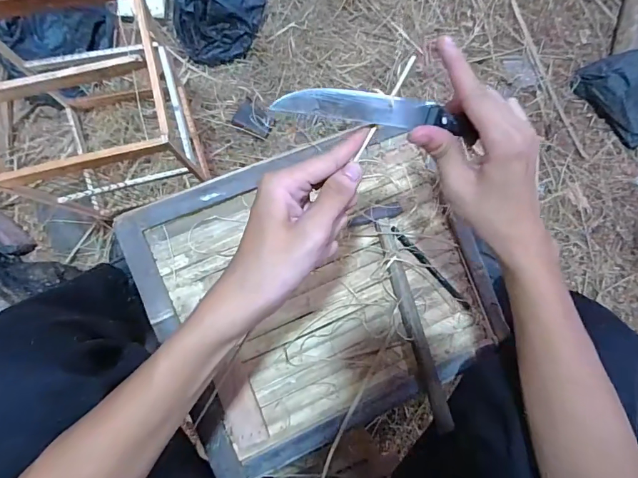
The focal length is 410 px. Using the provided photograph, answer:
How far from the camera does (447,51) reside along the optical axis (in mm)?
280

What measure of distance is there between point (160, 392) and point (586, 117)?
3.537 ft

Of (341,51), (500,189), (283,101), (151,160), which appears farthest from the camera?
(341,51)

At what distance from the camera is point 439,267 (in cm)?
52.6

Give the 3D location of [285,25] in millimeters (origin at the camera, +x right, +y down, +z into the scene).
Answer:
(-71, -471, 918)

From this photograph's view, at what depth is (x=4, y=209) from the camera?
0.801 metres

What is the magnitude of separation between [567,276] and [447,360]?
53.2 cm

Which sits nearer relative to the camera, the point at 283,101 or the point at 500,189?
the point at 283,101

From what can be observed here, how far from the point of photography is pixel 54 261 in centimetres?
78.8

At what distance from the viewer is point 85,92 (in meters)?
0.811

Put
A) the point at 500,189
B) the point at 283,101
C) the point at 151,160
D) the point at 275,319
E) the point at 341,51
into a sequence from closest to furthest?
the point at 283,101 < the point at 500,189 < the point at 275,319 < the point at 151,160 < the point at 341,51

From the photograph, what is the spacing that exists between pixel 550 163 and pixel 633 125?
20.2 centimetres

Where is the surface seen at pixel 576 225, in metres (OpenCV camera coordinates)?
(0.577, -0.031, 0.895)

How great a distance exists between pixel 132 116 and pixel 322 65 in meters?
0.412

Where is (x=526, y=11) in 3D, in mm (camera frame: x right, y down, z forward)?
(509, -555, 993)

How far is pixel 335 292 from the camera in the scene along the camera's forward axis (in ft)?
1.665

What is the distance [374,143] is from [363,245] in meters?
0.132

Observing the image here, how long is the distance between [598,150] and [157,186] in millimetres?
973

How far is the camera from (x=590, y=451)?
0.300 m

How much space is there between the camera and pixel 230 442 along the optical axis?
46.4 cm

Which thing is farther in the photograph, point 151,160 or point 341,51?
point 341,51

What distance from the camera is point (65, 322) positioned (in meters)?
0.355

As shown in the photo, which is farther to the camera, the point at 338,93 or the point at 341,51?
the point at 341,51
